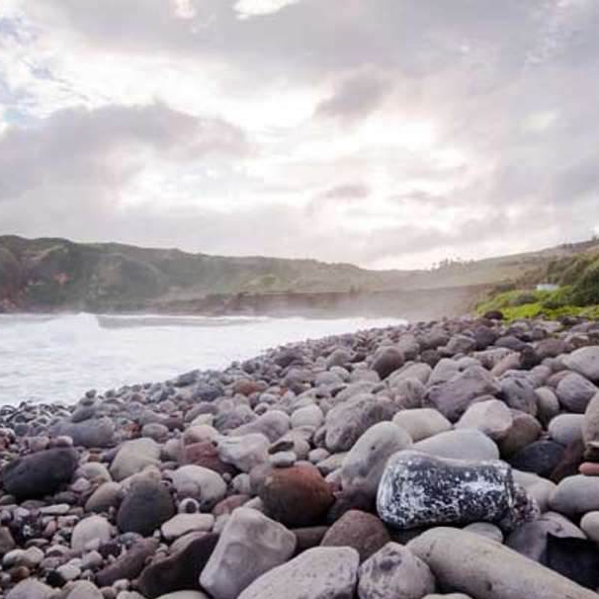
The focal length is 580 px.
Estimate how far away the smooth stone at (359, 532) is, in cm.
268.0
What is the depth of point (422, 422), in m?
3.725
